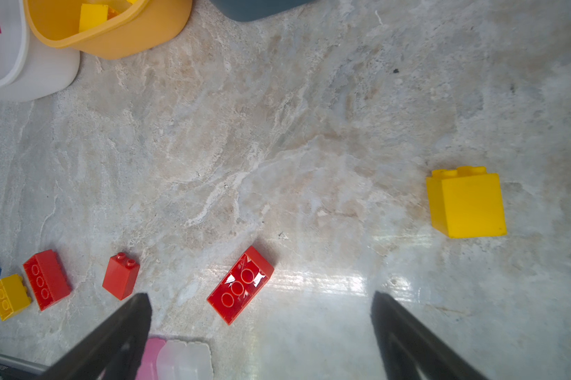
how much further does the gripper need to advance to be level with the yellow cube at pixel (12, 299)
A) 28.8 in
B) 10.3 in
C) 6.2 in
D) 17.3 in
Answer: C)
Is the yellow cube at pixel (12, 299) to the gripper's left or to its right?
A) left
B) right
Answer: A)
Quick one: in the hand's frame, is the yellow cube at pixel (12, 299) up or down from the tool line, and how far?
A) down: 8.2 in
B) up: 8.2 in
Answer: A)
